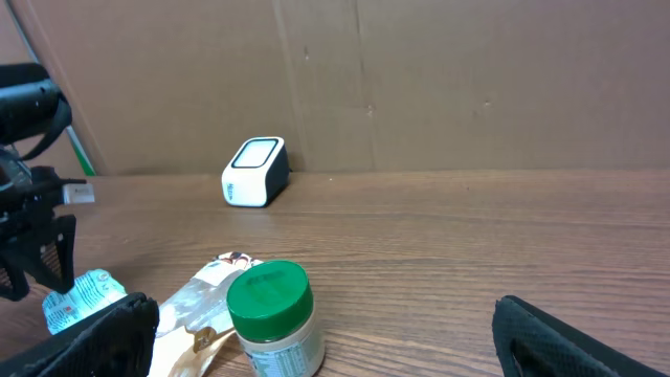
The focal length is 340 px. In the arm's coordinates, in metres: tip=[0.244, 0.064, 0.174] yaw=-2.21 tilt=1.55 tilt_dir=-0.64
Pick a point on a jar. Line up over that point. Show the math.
Jar: at (270, 298)
Going straight down, the gripper lands: below the picture
Error right in the picture: about -0.063 m
Error up in the picture: about 0.123 m
Picture right, in the arm's axes = (cos(yaw), sin(yaw)) = (cos(-2.21), sin(-2.21)) = (-0.597, -0.803)
Picture up, in the arm's axes = (-sin(yaw), cos(yaw)) = (0.803, -0.597)
Move = error right * picture right + error up * picture up = -0.063 * (-0.597, -0.803) + 0.123 * (0.803, -0.597) = (0.136, -0.023) m
Goal = tip + move = (0.244, 0.064) + (0.136, -0.023) = (0.380, 0.041) m
Distance to move = sqrt(0.136^2 + (-0.023)^2) = 0.138 m
Lined up before moving (within 0.02 m)? 0.138 >= 0.02, so no
